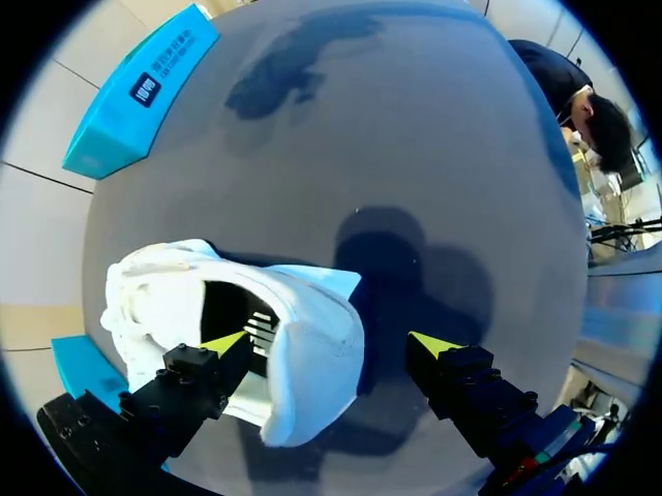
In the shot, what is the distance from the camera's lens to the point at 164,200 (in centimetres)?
21.9

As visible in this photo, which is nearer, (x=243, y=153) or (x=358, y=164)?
(x=358, y=164)

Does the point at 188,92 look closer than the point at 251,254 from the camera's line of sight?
No

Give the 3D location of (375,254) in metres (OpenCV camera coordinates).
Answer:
(0.037, 0.001, 0.169)

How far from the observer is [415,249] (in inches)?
6.44

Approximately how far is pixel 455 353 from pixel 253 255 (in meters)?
0.169

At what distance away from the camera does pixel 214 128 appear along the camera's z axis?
8.51 inches

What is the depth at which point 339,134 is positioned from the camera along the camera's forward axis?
0.606ft

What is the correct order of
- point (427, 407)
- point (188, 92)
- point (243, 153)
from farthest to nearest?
point (188, 92), point (243, 153), point (427, 407)

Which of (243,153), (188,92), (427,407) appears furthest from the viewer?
(188,92)

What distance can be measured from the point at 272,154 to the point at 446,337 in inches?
9.02

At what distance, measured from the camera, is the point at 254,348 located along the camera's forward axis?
0.134 metres

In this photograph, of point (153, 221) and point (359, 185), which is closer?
point (359, 185)

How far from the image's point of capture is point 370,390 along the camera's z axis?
0.158 meters

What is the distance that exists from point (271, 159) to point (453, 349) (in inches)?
8.19

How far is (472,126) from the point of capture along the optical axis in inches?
6.39

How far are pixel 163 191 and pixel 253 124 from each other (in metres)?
0.150

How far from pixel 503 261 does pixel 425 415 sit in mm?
156

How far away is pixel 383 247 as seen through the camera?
168mm

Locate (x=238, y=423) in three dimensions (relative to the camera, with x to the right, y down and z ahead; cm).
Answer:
(-10.1, 19.1, 17.4)

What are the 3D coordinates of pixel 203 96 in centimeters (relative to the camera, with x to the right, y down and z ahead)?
(-19.7, -24.5, 23.4)

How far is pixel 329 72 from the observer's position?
0.197 m

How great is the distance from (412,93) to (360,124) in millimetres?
77
